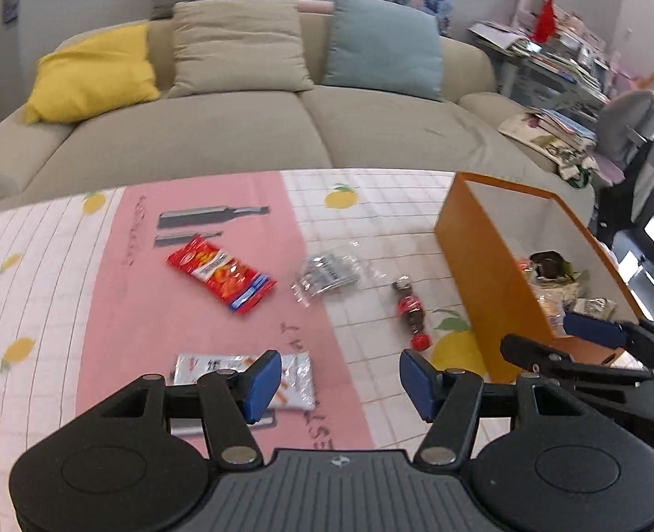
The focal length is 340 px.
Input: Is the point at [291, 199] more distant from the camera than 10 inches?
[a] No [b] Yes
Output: b
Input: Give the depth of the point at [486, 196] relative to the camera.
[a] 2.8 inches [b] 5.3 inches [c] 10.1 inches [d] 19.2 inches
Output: d
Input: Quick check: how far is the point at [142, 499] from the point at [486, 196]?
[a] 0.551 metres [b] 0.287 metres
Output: a
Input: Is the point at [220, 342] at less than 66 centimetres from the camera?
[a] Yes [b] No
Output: a
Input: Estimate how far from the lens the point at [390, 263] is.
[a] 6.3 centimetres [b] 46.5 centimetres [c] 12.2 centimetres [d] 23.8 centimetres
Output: b
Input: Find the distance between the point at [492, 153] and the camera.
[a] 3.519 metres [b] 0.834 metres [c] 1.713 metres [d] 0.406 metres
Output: b
